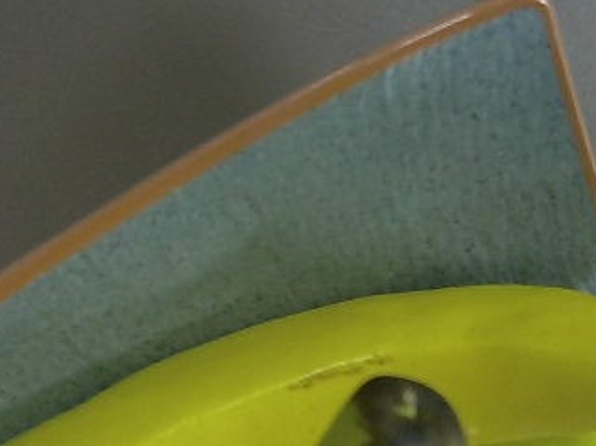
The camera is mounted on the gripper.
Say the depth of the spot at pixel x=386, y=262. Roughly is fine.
Its depth is about 21cm.

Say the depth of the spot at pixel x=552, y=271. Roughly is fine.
Its depth is about 23cm.

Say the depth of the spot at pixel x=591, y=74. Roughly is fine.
Its depth is about 28cm.

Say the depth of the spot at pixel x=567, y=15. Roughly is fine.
Its depth is about 27cm.

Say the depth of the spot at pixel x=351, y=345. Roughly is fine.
Its depth is about 20cm.

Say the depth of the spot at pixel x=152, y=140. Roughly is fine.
Its depth is about 23cm.

